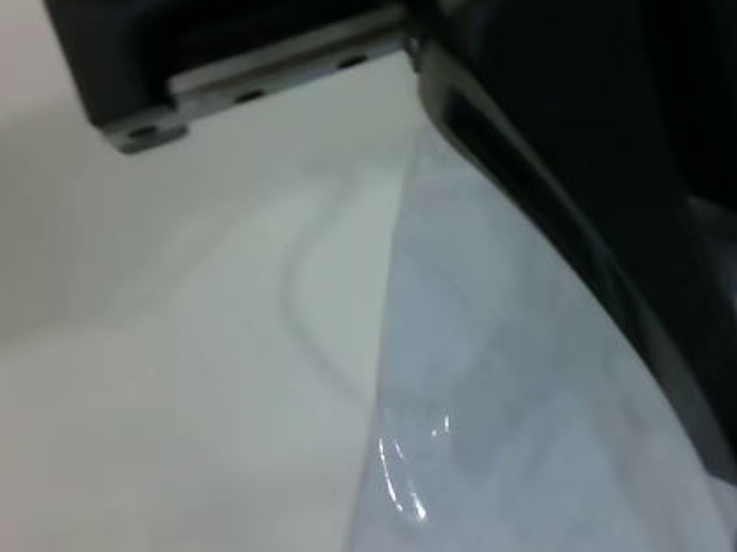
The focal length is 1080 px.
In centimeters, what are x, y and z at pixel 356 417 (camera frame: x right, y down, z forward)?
(-0.4, 4.8, 36.8)

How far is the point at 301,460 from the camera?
36.8cm

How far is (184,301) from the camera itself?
0.418 m

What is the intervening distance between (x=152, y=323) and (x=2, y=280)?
79mm

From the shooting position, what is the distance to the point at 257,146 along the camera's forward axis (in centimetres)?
44.2

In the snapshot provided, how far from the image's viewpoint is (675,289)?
13.8 centimetres

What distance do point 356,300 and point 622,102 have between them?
261mm

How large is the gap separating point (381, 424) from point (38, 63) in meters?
0.265

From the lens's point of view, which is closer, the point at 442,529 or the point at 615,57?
the point at 615,57

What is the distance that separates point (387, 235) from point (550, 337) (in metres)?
0.080

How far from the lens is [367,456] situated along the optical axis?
35.9 centimetres

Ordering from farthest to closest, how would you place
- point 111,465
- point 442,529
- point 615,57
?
1. point 111,465
2. point 442,529
3. point 615,57

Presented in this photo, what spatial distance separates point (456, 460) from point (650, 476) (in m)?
0.059

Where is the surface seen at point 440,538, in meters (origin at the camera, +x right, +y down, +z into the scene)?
(0.022, 0.079, 0.325)

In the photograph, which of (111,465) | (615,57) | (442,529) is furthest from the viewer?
(111,465)

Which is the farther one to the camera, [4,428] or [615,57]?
[4,428]

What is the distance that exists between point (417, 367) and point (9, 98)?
0.257 meters

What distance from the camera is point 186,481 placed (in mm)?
380

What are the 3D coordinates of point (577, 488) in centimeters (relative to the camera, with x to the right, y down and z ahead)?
(6.1, 6.3, 31.4)

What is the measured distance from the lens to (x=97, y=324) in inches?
16.88

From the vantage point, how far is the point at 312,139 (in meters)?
0.433

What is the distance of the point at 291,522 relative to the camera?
14.11 inches

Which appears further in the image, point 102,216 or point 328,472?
point 102,216
